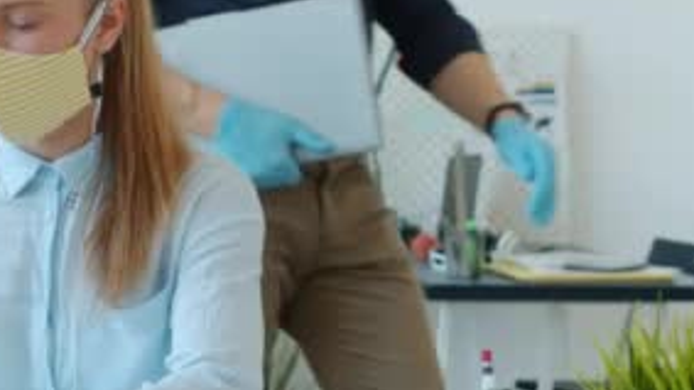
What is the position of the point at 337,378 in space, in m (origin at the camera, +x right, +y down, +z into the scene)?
(-0.01, 0.25, 2.52)

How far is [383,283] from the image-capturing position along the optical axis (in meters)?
2.55

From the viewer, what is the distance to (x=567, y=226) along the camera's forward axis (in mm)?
4709

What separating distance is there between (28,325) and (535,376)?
2692mm

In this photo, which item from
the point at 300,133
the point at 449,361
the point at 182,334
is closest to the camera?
the point at 182,334

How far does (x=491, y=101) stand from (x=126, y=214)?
3.61 ft

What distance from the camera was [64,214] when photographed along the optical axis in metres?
1.73

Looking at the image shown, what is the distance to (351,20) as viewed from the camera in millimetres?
2531

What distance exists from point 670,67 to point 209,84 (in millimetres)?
2469

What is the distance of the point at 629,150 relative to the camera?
4.78 metres

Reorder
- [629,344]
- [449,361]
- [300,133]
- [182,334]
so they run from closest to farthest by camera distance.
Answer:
1. [629,344]
2. [182,334]
3. [300,133]
4. [449,361]

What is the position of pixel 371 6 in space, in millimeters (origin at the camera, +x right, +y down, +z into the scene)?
(38, -291, 2816)

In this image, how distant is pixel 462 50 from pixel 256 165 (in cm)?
44

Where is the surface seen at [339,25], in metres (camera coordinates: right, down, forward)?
(-0.01, -0.23, 2.53)

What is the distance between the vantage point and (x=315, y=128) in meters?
2.59

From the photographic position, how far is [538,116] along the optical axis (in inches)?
184

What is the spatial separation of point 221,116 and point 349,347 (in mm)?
366

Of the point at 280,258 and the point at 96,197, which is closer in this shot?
the point at 96,197

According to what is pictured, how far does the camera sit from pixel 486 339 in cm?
431

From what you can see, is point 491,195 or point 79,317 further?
point 491,195

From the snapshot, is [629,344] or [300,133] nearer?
[629,344]

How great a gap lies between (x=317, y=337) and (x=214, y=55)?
0.42 metres

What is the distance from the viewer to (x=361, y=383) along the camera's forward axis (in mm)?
2487
